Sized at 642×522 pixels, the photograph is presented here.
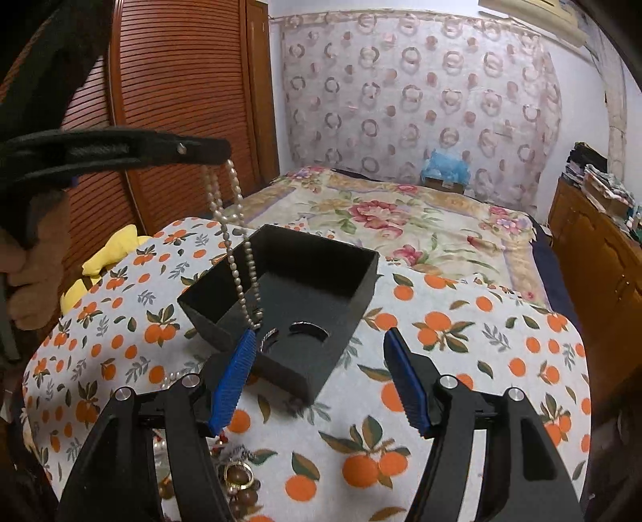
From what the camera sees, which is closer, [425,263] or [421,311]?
[421,311]

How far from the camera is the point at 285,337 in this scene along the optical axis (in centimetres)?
22.0

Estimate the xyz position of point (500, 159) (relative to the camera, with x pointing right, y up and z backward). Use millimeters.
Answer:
(1348, 830, -1336)

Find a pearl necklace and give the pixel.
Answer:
[237,249]

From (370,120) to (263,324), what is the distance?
76.86 inches

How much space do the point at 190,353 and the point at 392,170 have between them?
6.599 feet

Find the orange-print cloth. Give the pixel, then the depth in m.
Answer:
(441, 361), 0.185 m

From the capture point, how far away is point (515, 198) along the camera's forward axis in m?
1.40

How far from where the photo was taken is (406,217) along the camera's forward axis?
3.260ft

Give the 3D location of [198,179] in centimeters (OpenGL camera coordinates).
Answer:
(-53.0, 39.9, -93.6)

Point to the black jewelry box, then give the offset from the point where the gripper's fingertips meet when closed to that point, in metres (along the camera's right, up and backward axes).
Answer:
(289,289), offset (-0.033, 0.017, -0.134)

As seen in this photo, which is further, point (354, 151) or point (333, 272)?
point (354, 151)

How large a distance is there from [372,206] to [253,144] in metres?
0.72

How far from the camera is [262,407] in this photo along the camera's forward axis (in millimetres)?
167

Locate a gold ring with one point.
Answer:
[238,474]

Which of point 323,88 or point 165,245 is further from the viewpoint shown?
point 323,88

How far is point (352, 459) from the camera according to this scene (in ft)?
0.44

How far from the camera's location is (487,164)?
1.43 m

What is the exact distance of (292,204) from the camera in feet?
3.51

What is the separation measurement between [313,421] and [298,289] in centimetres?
14.0

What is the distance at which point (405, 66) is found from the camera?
1276mm
